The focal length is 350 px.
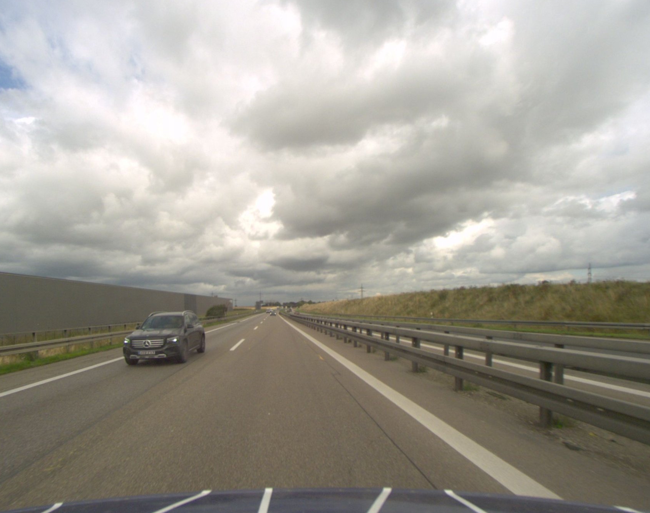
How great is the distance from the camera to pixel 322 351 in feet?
44.4

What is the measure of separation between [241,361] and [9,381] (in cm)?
663

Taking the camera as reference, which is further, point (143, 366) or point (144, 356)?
point (143, 366)

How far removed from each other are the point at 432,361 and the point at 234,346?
9.31 m

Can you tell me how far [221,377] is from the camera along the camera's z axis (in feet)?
26.9

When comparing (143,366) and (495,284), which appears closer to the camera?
(143,366)

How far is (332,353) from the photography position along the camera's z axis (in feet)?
42.1

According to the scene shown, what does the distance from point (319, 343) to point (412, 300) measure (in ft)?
203

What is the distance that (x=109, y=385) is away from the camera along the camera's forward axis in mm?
7395

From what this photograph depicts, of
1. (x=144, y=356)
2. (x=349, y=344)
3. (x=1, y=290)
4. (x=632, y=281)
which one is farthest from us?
(x=1, y=290)

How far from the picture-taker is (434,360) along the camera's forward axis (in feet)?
36.3

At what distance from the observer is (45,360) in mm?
11307

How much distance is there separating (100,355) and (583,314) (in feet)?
131

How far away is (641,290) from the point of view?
1406 inches

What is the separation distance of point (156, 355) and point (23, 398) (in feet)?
11.5

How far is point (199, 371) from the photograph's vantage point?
30.2 feet

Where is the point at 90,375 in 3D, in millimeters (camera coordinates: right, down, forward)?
(-6733, 3331, 8711)

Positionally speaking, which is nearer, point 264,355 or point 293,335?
point 264,355

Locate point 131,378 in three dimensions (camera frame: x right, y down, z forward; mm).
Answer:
(-5277, 3246, 8449)

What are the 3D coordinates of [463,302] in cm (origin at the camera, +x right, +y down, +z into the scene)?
(2028, 730, 5669)

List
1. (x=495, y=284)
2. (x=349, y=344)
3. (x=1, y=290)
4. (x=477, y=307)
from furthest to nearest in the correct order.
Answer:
(x=1, y=290) → (x=495, y=284) → (x=477, y=307) → (x=349, y=344)

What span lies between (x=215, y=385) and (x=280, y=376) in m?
1.78

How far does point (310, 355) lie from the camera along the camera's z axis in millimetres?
12267
